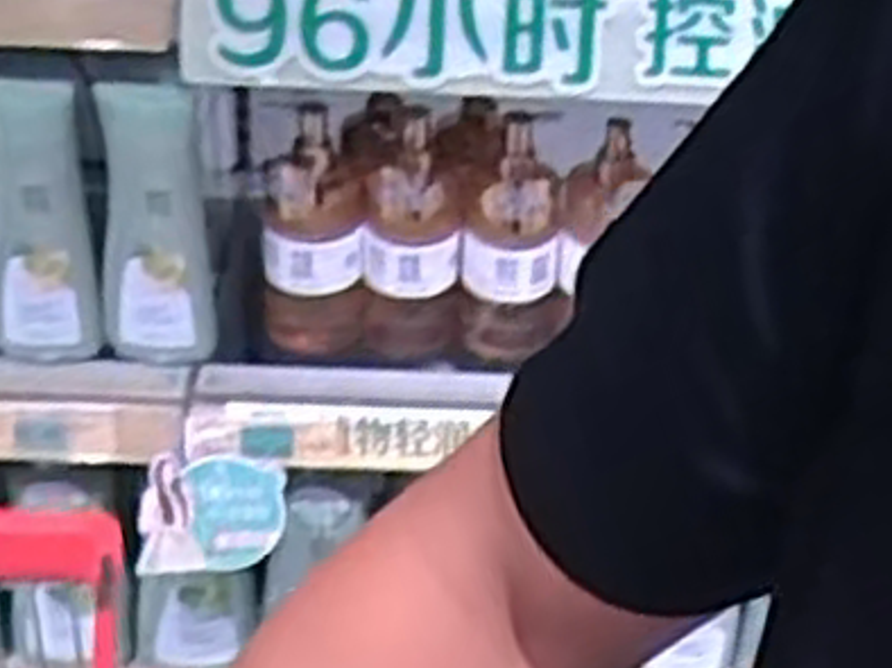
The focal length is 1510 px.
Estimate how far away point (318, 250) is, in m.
1.102
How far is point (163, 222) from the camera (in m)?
1.062
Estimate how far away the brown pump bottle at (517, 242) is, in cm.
114.5
